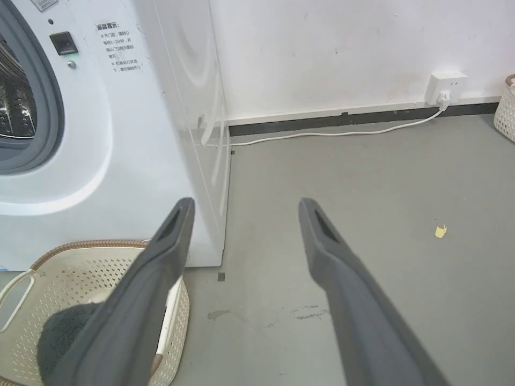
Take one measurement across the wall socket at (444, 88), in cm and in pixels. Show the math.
Real size ≈ 10.7 cm
Endpoints: (427, 88), (464, 88)
Size in the image = 464 − 427 = 37 px
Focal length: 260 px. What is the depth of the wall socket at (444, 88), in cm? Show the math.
Distance = focal length × real size / size in the image = 260 × 10.7 / 37 = 75.2 cm
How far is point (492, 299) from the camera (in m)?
0.47
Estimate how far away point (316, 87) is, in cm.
81.2
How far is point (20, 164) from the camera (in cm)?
39.9
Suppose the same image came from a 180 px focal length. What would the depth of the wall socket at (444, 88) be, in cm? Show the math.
Distance = focal length × real size / size in the image = 180 × 10.7 / 37 = 52.1 cm
